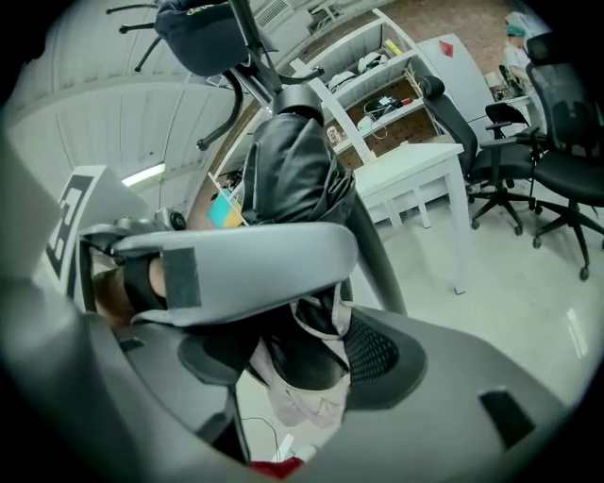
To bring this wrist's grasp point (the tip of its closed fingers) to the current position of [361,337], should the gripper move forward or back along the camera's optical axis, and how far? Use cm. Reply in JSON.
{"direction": "back", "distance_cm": 4.5}

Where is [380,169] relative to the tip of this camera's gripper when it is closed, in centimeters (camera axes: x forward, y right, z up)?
(48.1, 39.2, 37.6)

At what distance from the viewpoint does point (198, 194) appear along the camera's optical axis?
3.301 m

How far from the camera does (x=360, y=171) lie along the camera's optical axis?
0.907 m

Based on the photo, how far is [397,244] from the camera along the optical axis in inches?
45.02

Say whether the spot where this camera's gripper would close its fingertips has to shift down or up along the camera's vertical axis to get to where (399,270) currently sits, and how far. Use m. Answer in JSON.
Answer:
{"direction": "down", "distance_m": 0.197}

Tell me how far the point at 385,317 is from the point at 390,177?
1.628ft

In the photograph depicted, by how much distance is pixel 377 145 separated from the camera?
4.974 ft

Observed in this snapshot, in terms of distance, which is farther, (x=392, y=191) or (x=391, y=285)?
(x=392, y=191)

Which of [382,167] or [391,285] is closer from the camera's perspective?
[391,285]

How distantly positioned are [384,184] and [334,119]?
5.627 ft

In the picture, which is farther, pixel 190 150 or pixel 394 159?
pixel 190 150

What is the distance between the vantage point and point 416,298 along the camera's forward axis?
688 mm

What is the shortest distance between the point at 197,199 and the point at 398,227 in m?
4.497

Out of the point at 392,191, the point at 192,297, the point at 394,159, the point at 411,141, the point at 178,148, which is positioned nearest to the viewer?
the point at 192,297

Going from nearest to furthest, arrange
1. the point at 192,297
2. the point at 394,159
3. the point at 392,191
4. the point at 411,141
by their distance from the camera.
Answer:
the point at 192,297
the point at 392,191
the point at 394,159
the point at 411,141

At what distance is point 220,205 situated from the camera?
103.17 inches

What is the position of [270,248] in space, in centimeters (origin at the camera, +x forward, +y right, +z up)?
(4.6, -1.0, -0.4)

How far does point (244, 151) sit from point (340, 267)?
2434 millimetres

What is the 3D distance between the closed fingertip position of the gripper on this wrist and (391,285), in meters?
0.195

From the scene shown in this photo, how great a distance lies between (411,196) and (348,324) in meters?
1.576

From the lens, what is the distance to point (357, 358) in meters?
0.063

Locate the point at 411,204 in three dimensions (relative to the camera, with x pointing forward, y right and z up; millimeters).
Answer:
(1214, 1129, 334)

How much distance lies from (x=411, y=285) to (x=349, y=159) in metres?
1.694

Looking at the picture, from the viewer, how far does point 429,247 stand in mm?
885

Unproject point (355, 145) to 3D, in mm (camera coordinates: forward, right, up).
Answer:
(1138, 513, 847)

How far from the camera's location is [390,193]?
436 millimetres
